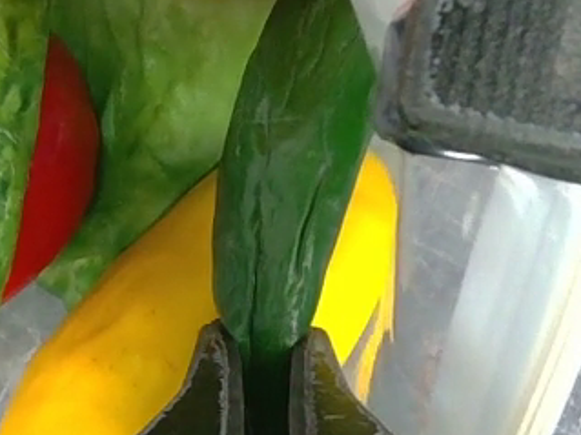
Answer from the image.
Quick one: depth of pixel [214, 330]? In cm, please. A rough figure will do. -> about 13 centimetres
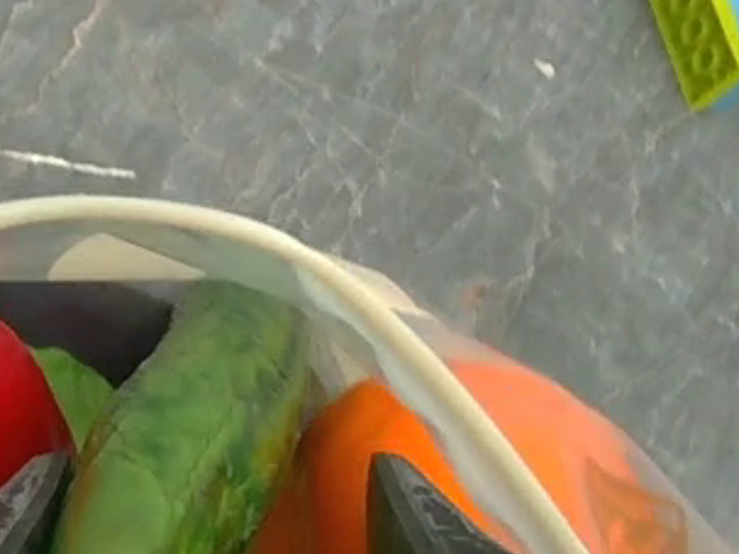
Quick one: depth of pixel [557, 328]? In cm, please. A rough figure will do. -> about 42 centimetres
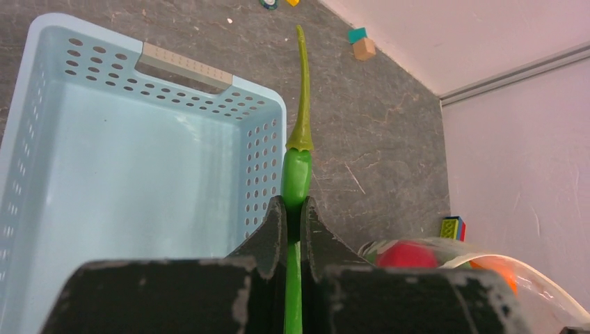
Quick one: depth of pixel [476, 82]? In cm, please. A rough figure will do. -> about 79 centimetres
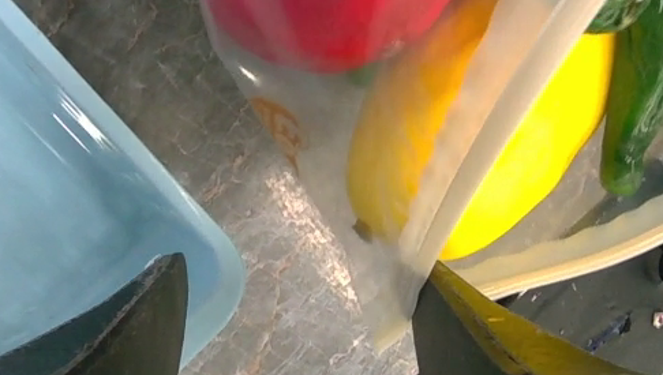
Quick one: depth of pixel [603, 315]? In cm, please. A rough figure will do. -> about 34 centimetres
